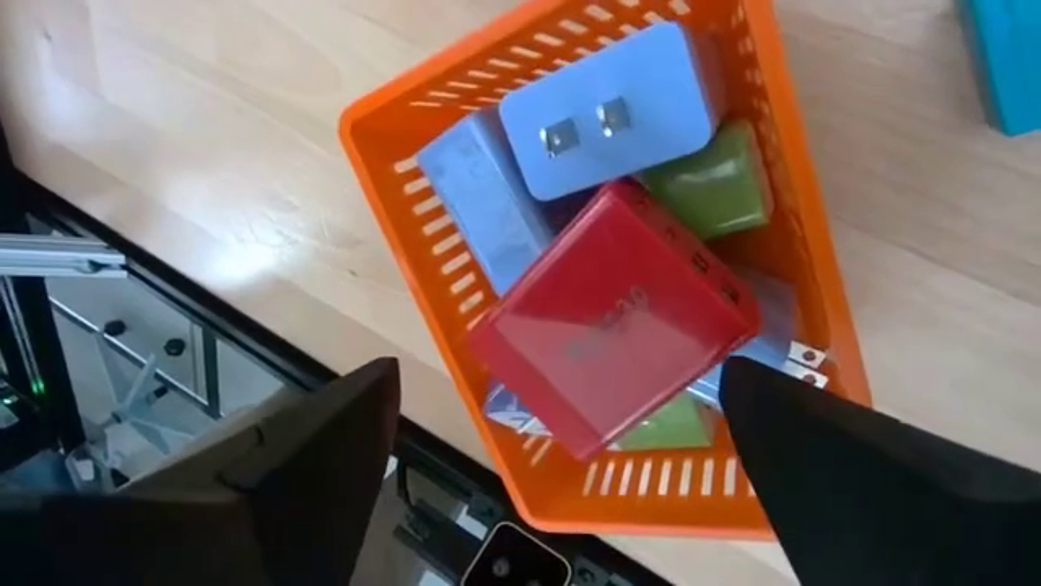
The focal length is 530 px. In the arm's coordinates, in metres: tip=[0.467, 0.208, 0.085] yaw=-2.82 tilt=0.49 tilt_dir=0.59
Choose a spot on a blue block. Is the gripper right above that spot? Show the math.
Blue block: pixel (1006, 95)
Going straight down, the gripper lands at: (672, 233)
Offset right in the image: about 0.071 m
Offset up in the image: about 0.051 m
Image right, in the arm's axes = (cos(yaw), sin(yaw)) = (cos(-2.82), sin(-2.82)) = (-0.949, -0.316)
Image up, in the arm's axes = (-sin(yaw), cos(yaw)) = (0.316, -0.949)
Move = offset right * image right + offset up * image up = 0.071 * (-0.949, -0.316) + 0.051 * (0.316, -0.949) = (-0.051, -0.071) m
Goal = tip + move = (0.467, 0.208) + (-0.051, -0.071) = (0.416, 0.137) m
Length of the move = sqrt((-0.051)^2 + (-0.071)^2) = 0.087 m
Lined up (within 0.02 m)? 0.087 >= 0.02, so no
